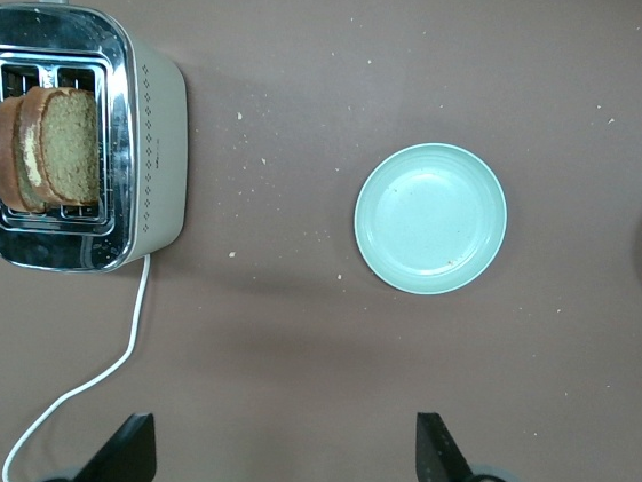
Prompt: In terms of depth, which comes first from the camera: pixel <271, 47> or pixel <127, 461>?
Response: Pixel <127, 461>

Prompt: What is the depth value of pixel <377, 202>?
Response: 59.0 centimeters

Prompt: At what distance from the camera does pixel <624, 271> appear?
Response: 61.0 centimeters

Prompt: I'd like the distance from the camera to pixel <76, 243>.
Response: 42.8 centimeters

Prompt: Let me know the depth of pixel <556, 307>.
Response: 61.8 centimeters

Prompt: Camera distance of pixel <285, 95>?
Response: 57.9 centimeters

